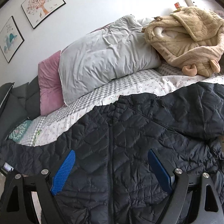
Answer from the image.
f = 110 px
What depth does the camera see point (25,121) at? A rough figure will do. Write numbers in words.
one hundred one centimetres
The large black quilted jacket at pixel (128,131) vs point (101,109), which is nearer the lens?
the large black quilted jacket at pixel (128,131)
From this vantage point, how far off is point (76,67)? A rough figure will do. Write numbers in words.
seventy-one centimetres
